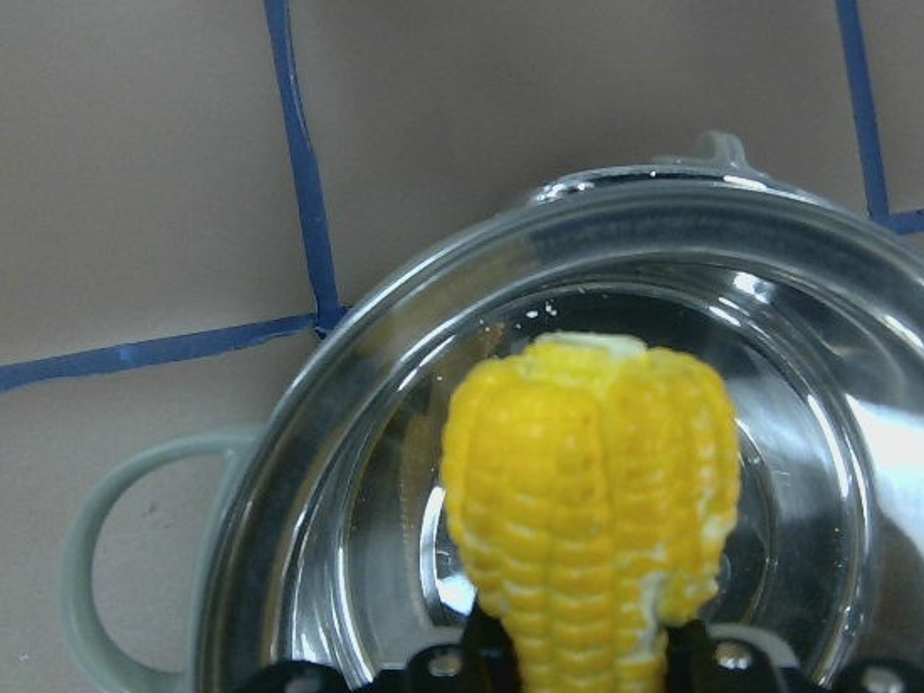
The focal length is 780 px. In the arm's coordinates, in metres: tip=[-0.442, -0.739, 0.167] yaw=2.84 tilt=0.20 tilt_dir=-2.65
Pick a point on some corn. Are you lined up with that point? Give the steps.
Corn: pixel (590, 465)
Spot straight below the gripper: (575, 595)
Error right in the image ≈ -0.004 m
Error up in the image ≈ 0.033 m
Image right, in the arm's axes = (cos(yaw), sin(yaw)) = (cos(2.84), sin(2.84)) = (-0.955, 0.297)
Image up, in the arm's axes = (-sin(yaw), cos(yaw)) = (-0.297, -0.955)
Move = error right · image right + error up · image up = -0.004 · (-0.955, 0.297) + 0.033 · (-0.297, -0.955) = (-0.006, -0.033) m
Target = tip + move = (-0.442, -0.739) + (-0.006, -0.033) = (-0.448, -0.772) m
Length of the move = √((-0.006)² + (-0.033)²) = 0.034 m
Lined up (within 0.02 m)? 0.034 ≥ 0.02, so no
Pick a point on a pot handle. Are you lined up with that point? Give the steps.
Pot handle: pixel (143, 687)
Spot straight below the gripper: (575, 595)
Error right in the image ≈ -0.099 m
Error up in the image ≈ -0.030 m
Image right, in the arm's axes = (cos(yaw), sin(yaw)) = (cos(2.84), sin(2.84)) = (-0.955, 0.297)
Image up, in the arm's axes = (-sin(yaw), cos(yaw)) = (-0.297, -0.955)
Move = error right · image right + error up · image up = -0.099 · (-0.955, 0.297) + (-0.030) · (-0.297, -0.955) = (0.103, -0.001) m
Target = tip + move = (-0.442, -0.739) + (0.103, -0.001) = (-0.339, -0.740) m
Length of the move = √(0.103² + (-0.001)²) = 0.103 m
Lined up (within 0.02 m)? 0.103 ≥ 0.02, so no
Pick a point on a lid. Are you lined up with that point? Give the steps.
Lid: pixel (892, 421)
Spot straight below the gripper: (575, 595)
Error right in the image ≈ 0.118 m
Error up in the image ≈ 0.024 m
Image right, in the arm's axes = (cos(yaw), sin(yaw)) = (cos(2.84), sin(2.84)) = (-0.955, 0.297)
Image up, in the arm's axes = (-sin(yaw), cos(yaw)) = (-0.297, -0.955)
Move = error right · image right + error up · image up = 0.118 · (-0.955, 0.297) + 0.024 · (-0.297, -0.955) = (-0.120, 0.012) m
Target = tip + move = (-0.442, -0.739) + (-0.120, 0.012) = (-0.562, -0.727) m
Length of the move = √((-0.120)² + 0.012²) = 0.121 m
Lined up (within 0.02 m)? 0.121 ≥ 0.02, so no
